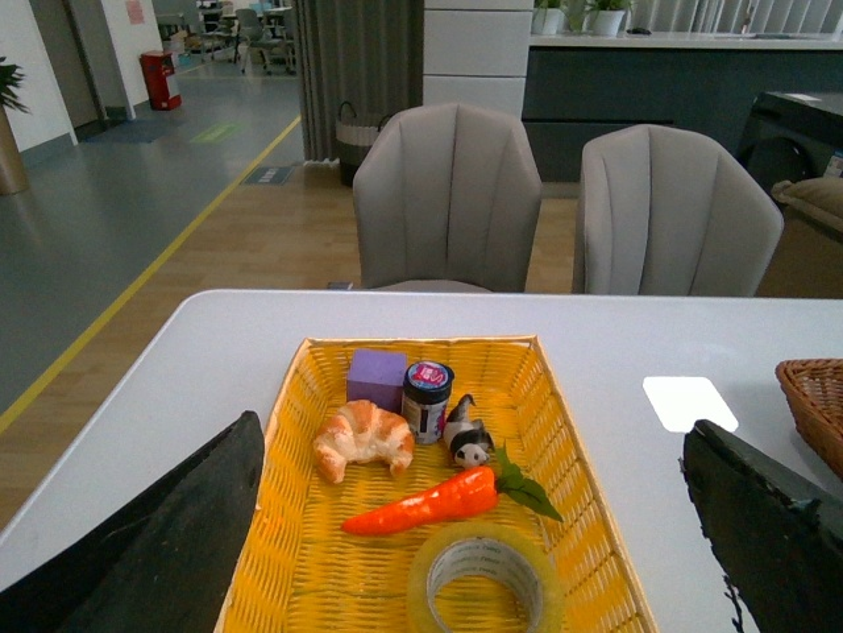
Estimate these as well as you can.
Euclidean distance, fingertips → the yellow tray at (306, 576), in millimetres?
Around 377 millimetres.
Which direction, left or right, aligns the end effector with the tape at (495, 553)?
Right.
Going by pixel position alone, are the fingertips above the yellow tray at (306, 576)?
Yes.
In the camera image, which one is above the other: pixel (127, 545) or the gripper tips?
The gripper tips.
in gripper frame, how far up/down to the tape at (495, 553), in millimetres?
Down by 287 millimetres.
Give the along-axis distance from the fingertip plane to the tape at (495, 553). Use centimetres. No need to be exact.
Around 18 centimetres.
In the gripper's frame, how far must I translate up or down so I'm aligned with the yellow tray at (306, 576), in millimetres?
Down by 314 millimetres.
